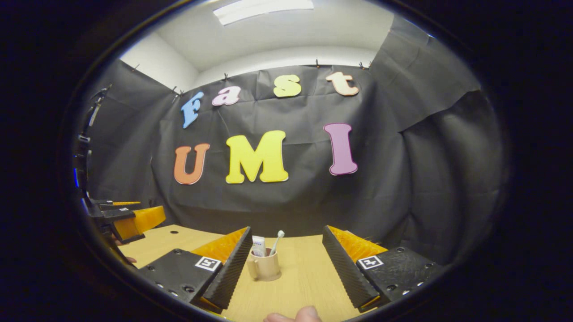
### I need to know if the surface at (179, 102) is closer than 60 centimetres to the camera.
No

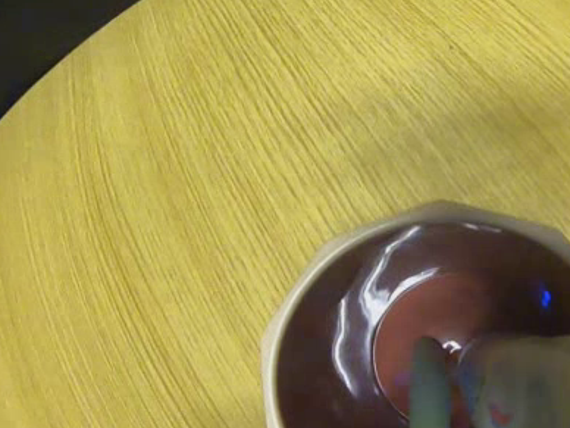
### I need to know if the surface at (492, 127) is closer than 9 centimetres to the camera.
No

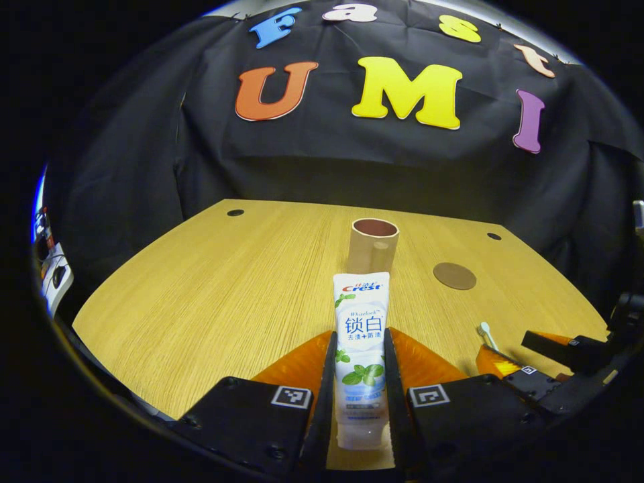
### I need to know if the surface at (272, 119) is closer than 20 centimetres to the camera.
No

